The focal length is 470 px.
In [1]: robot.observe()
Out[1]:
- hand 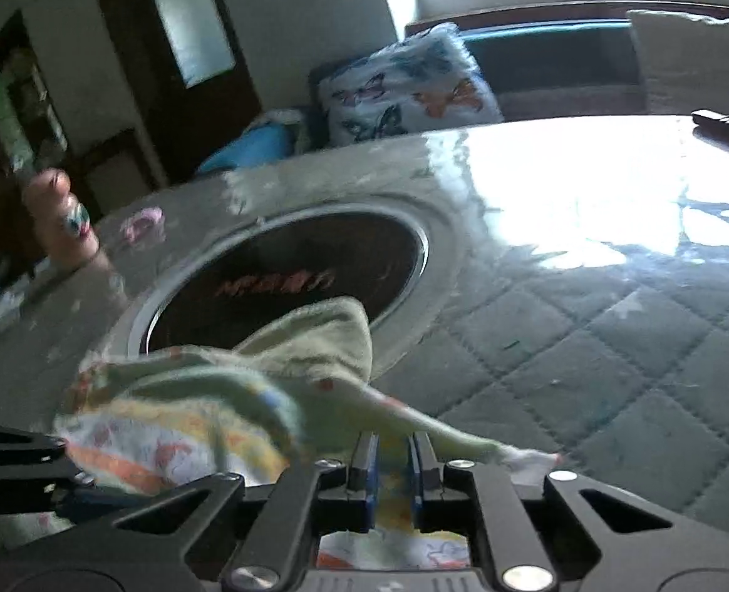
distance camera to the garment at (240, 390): 21.6 cm
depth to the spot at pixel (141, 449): 20.2 cm
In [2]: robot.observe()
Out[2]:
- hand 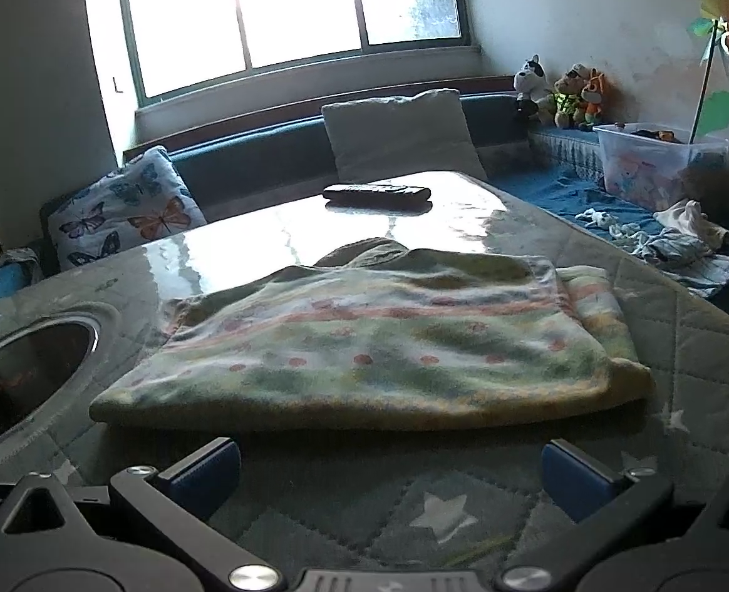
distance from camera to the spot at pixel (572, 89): 171.8 cm
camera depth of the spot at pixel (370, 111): 181.5 cm
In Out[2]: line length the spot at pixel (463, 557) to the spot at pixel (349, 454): 7.9 cm
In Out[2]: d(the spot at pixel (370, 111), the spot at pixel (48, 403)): 175.3 cm
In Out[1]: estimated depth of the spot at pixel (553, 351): 21.1 cm
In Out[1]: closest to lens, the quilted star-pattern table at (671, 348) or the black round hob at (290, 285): the quilted star-pattern table
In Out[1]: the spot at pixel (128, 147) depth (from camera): 252.8 cm
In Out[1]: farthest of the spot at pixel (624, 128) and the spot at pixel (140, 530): the spot at pixel (624, 128)
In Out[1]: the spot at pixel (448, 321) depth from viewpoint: 25.5 cm
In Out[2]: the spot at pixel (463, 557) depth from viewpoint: 15.0 cm
